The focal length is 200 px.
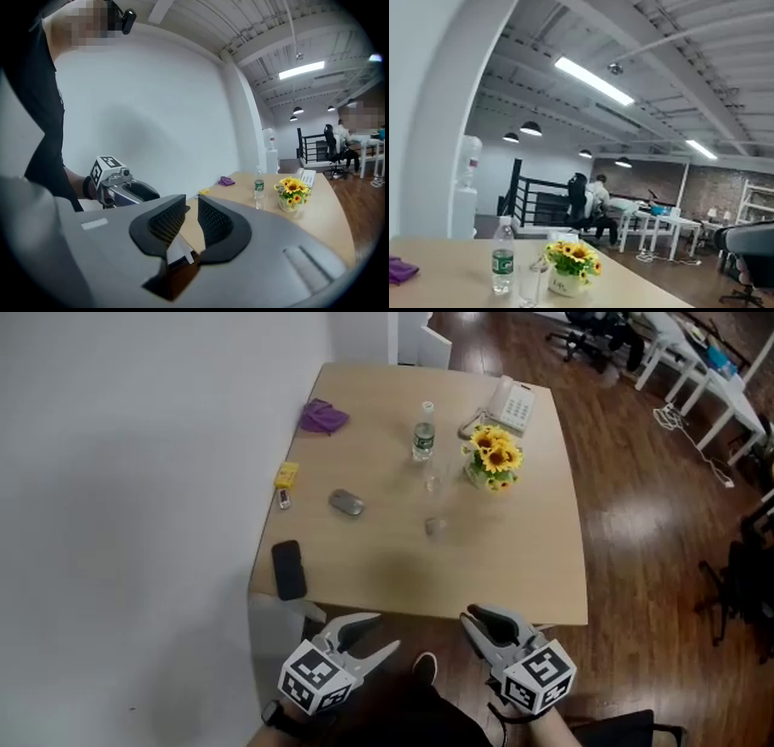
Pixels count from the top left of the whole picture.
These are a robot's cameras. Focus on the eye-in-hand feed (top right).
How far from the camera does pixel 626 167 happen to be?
5.666m

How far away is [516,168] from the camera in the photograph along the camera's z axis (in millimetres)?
4591

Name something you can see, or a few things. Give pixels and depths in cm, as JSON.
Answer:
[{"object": "cup", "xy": [529, 285], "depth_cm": 49.4}]

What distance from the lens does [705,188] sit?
14.452ft

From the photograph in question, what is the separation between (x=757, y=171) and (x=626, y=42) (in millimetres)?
4164

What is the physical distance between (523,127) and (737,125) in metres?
4.467

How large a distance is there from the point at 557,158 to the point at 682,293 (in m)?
5.093

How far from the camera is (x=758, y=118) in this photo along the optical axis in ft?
9.216

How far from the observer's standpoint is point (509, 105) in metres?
6.276

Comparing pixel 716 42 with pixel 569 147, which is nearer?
pixel 716 42

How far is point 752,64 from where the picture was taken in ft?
6.311

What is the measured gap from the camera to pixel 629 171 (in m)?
5.604

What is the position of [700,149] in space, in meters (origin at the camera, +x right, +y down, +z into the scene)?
(2.609, -0.242, 4.193)

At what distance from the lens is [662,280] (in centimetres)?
222.0

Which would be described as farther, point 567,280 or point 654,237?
point 654,237

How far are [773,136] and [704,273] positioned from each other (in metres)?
3.150

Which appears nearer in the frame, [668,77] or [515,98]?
[668,77]

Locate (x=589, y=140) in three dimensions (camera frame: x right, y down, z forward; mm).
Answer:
(227, -370, 6264)
